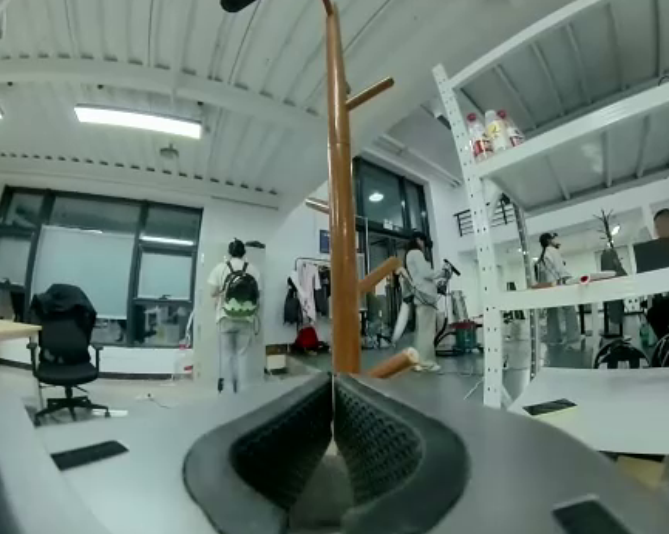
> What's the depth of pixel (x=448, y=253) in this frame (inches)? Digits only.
256.5
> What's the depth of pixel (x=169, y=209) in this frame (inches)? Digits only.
122.6
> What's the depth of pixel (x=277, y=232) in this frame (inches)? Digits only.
148.6
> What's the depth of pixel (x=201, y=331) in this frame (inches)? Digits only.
103.7
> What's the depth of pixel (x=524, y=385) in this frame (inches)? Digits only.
61.3
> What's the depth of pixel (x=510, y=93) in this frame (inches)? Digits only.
27.6
